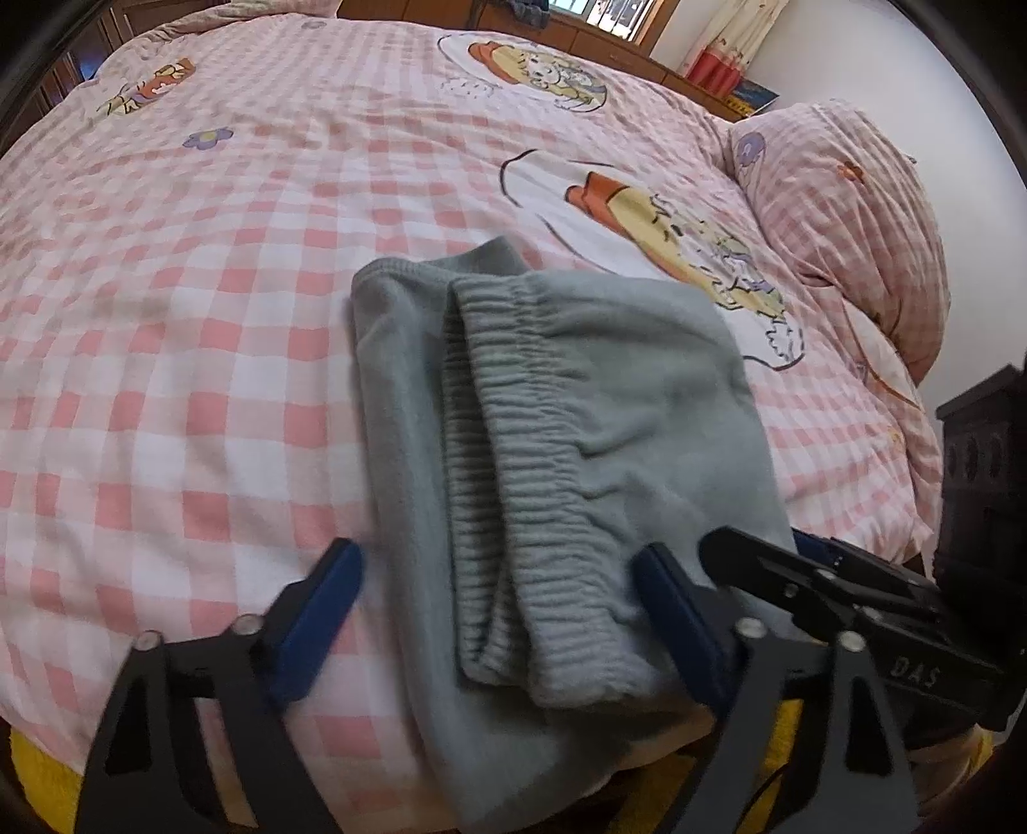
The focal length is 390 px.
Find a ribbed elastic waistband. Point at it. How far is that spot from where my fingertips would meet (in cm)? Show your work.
Where the fingertips would meet: at (495, 540), depth ≈ 13.1 cm
Ribbed elastic waistband: at (514, 462), depth ≈ 10.1 cm
Forward = object depth - fingertip depth = 10.1 - 13.1 = -3.0 cm
Right of the fingertips ≈ 0.5 cm
Down from the fingertips ≈ -2.8 cm
Straight-line distance = sqrt(forward^2 + right^2 + down^2) = sqrt((-3.0)^2 + 0.5^2 + (-2.8)^2) = 4.1 cm
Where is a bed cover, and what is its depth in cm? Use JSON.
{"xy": [193, 289], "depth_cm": 12.5}
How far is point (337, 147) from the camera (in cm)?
23.3
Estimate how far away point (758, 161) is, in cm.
48.4
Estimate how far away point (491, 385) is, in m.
0.110
